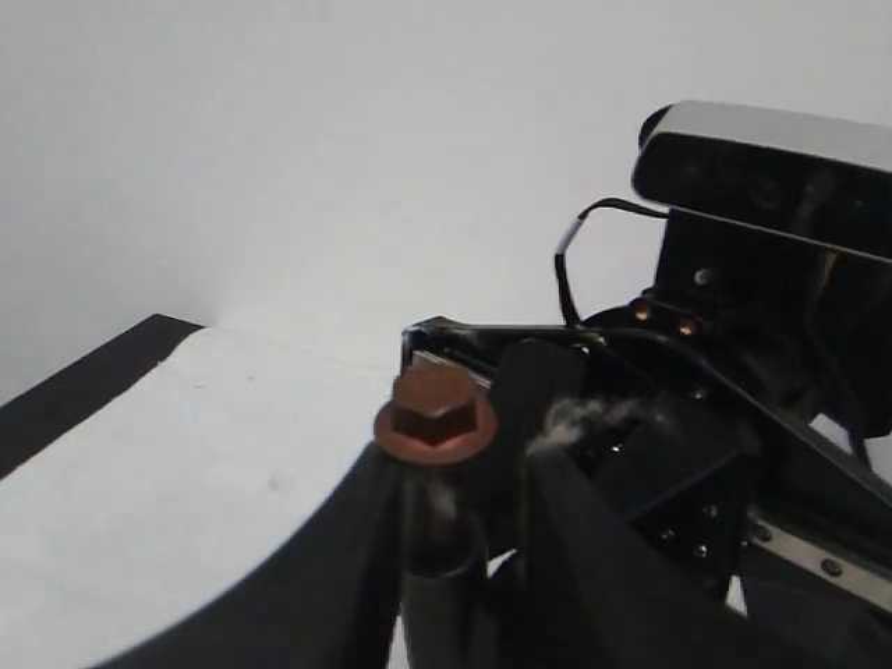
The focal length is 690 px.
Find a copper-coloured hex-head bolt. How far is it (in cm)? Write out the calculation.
Pixel: (438, 421)
Endpoints: (378, 414), (494, 414)
Size in pixels = 494 - 378 = 116 px
Real size: about 1.9 cm
Depth = focal length * real size / size in pixels = 690 * 1.9 / 116 = 11.3 cm
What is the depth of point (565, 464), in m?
0.108
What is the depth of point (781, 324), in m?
0.191
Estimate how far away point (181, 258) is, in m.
0.739
